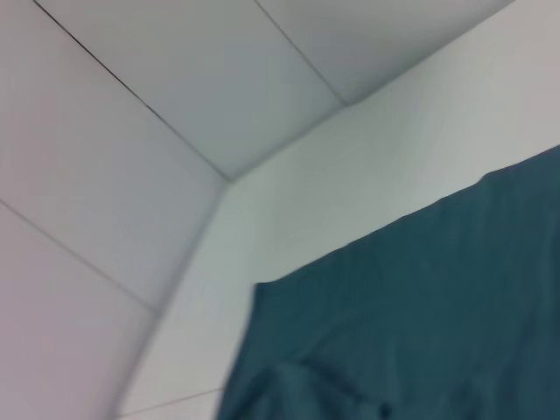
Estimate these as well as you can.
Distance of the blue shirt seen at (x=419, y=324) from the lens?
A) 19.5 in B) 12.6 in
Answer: A)
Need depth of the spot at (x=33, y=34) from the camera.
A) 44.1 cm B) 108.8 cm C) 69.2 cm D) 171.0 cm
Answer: B)
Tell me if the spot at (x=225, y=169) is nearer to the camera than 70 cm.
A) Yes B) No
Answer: B)
